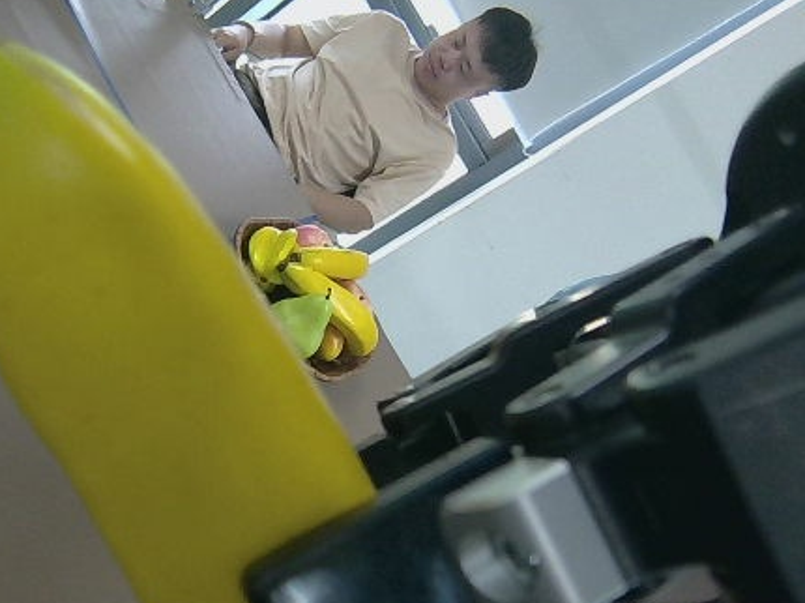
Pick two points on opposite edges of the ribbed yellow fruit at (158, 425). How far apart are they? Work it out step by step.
Physical size ≈ 3.7 cm
Edge pixels: (67, 474), (293, 354)
Size in pixels = √((293 - 67)² + (474 - 354)²) = 256 px
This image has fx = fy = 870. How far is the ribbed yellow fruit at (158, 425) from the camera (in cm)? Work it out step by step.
Distance = focal length × physical size / size in pixels = 870 × 3.7 / 256 = 12.6 cm
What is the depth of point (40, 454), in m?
0.66
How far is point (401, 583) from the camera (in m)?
0.11
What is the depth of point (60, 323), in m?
0.11
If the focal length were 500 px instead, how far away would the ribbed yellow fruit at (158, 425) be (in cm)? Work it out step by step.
Distance = focal length × physical size / size in pixels = 500 × 3.7 / 256 = 7.2 cm
